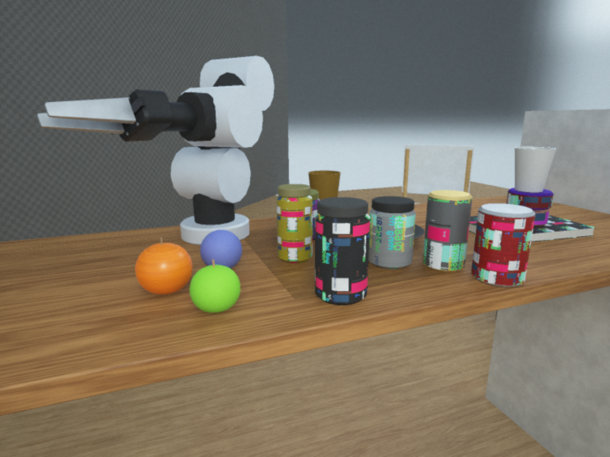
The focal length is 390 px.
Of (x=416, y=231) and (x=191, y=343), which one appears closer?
(x=191, y=343)

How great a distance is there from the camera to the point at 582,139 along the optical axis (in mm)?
1033

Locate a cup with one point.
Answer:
(532, 167)

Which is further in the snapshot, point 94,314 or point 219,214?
point 219,214

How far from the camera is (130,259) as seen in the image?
0.69 metres

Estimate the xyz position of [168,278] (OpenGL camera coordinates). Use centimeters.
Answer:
(-18.1, -6.6, -51.9)

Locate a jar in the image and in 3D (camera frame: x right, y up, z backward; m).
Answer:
[341, 250], at (0.046, -0.027, -0.485)

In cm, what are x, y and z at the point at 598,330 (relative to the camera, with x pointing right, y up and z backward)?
(78.5, -27.4, -104.0)

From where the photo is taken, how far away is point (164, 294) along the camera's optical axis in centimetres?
54.3

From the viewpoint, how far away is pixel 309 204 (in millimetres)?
643

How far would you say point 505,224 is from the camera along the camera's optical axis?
537 millimetres

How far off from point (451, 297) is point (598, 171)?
2.507ft

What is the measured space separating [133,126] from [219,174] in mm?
183

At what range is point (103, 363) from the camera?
0.39 meters

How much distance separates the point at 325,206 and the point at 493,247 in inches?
10.17

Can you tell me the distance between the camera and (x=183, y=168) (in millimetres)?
751

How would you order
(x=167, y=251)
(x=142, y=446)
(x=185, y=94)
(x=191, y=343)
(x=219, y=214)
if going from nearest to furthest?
(x=191, y=343), (x=167, y=251), (x=185, y=94), (x=219, y=214), (x=142, y=446)

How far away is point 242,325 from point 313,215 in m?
0.35

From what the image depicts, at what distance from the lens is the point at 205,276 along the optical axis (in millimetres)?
473

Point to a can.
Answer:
(531, 199)
